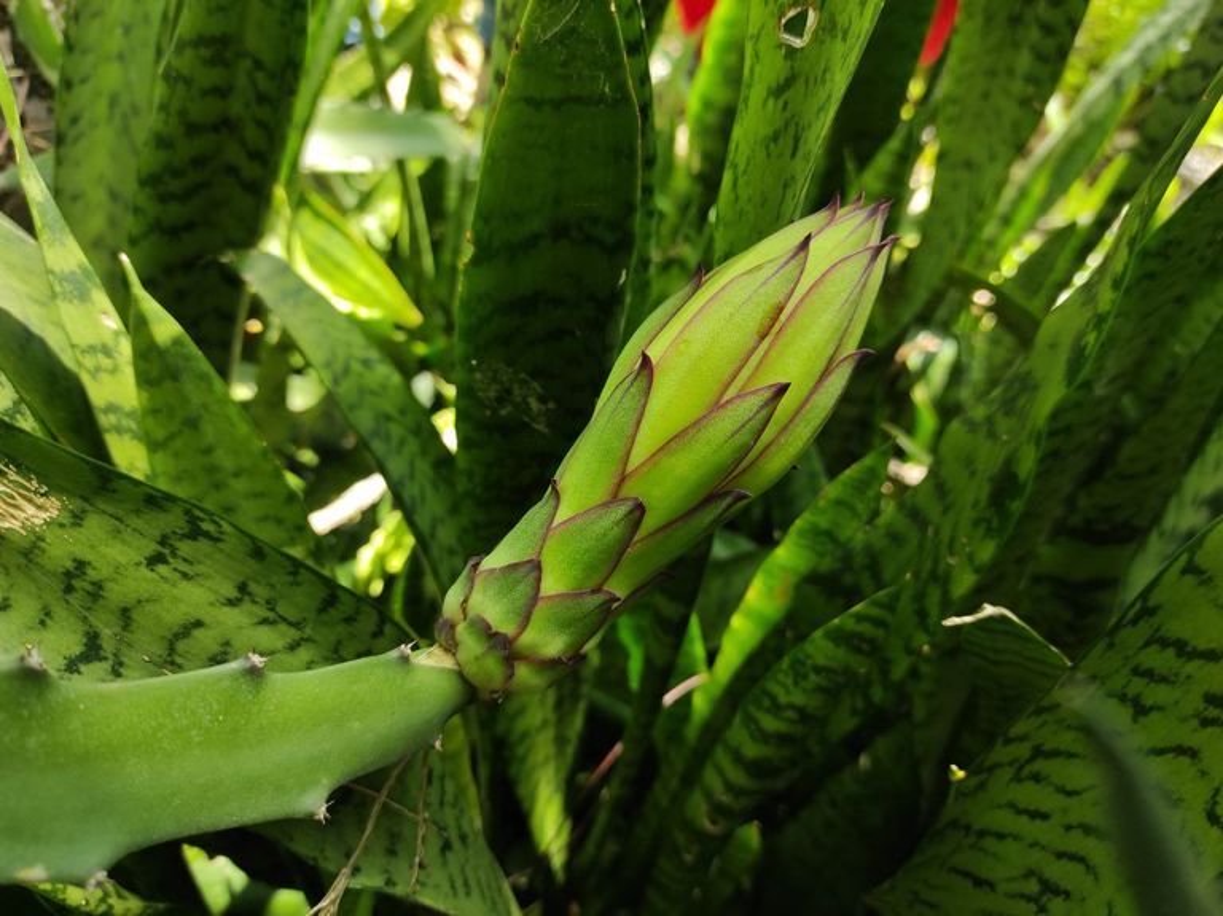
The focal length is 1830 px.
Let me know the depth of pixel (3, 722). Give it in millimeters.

Estimated at 366 mm.

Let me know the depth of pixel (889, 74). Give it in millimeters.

Estimated at 634 mm.

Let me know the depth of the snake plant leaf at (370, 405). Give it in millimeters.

Estimated at 531 mm.

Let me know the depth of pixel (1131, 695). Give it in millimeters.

Estimated at 421 mm.

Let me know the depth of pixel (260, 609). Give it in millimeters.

Estimated at 454 mm.

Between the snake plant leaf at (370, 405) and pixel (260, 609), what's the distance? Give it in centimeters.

Around 9.5 cm, point to point.

